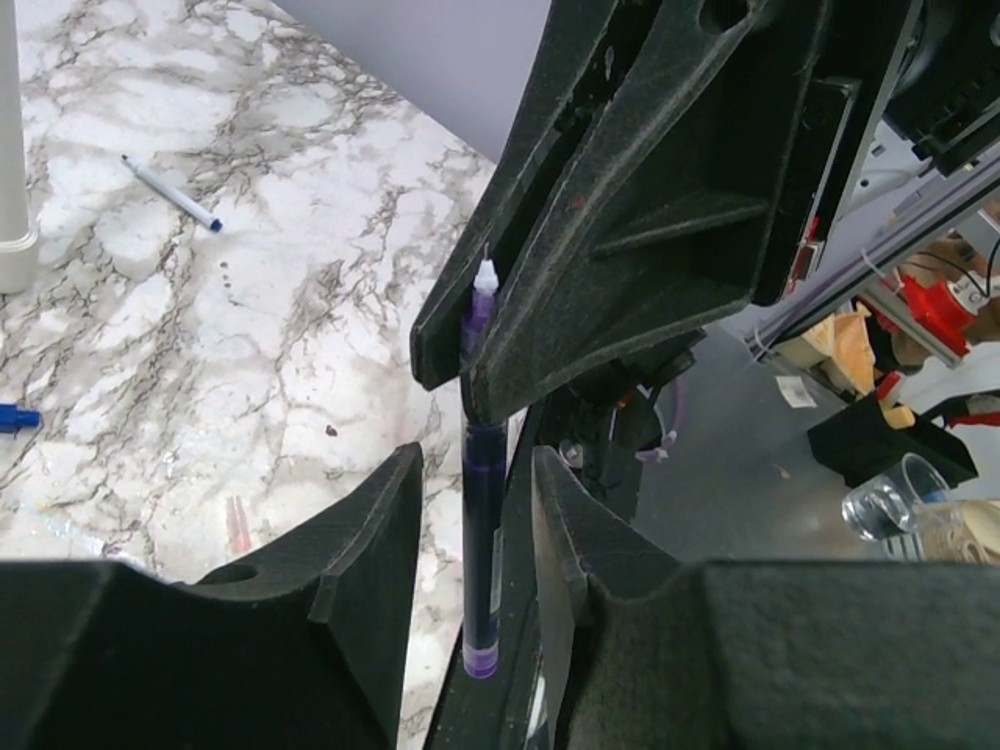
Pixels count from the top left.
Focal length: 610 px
> how far is the marble at (210, 374) off the gripper centerline, left or right?
19.3cm left.
> Is the purple-tinted pen at (485, 444) at a distance of less than 4cm from the tips of the gripper fingers? Reply YES or NO.
YES.
> How far does the marble at (210, 374) lie from the point of view of this shot?
41.3cm.
